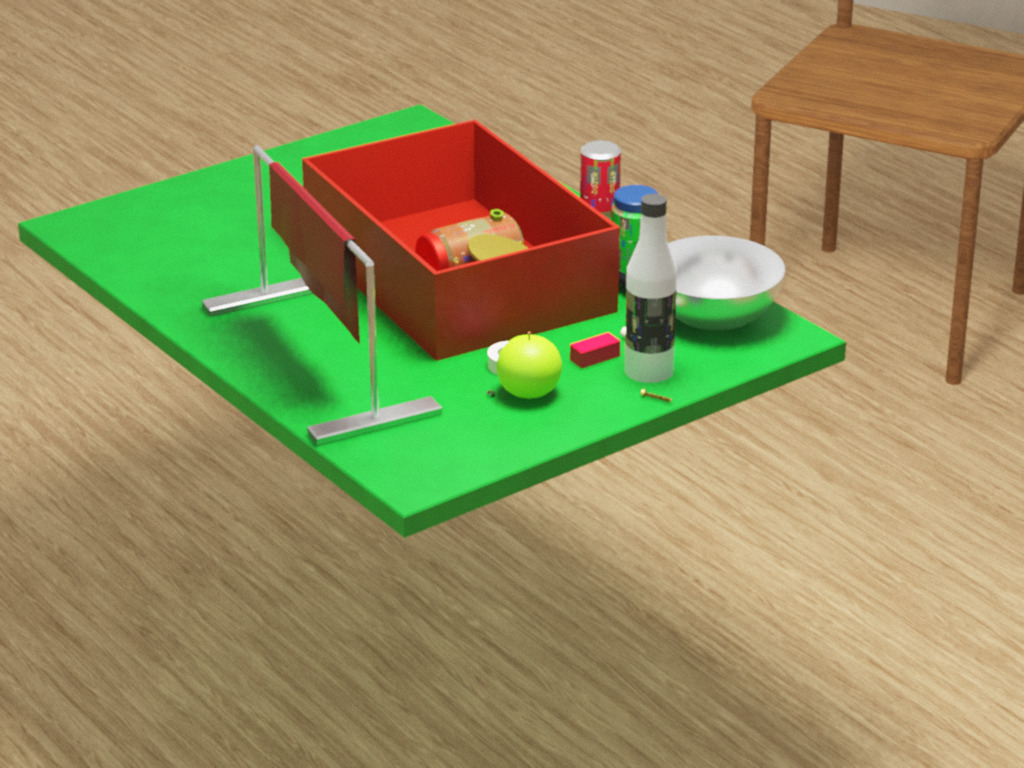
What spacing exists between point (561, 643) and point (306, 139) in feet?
2.729

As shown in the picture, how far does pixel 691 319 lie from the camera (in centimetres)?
311.6

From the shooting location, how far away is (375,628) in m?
3.768

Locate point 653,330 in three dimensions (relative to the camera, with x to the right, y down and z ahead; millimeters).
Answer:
(169, -64, 3007)

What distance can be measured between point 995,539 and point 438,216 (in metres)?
1.124

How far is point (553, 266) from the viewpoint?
10.217ft

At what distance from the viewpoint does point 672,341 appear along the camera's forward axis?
3.032m

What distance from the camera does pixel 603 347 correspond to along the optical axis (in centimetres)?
307.6

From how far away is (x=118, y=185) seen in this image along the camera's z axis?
5.109 m

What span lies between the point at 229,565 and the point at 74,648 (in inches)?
11.88

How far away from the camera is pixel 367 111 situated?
17.813 feet

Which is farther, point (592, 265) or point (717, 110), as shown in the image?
point (717, 110)

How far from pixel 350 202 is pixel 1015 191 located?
2.239 m

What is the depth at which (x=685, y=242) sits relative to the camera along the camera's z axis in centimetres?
322.0

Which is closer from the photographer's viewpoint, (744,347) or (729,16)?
(744,347)

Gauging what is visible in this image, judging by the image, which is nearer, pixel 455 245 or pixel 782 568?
pixel 455 245

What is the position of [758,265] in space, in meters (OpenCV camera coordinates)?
(0.314, -0.151, 3.209)
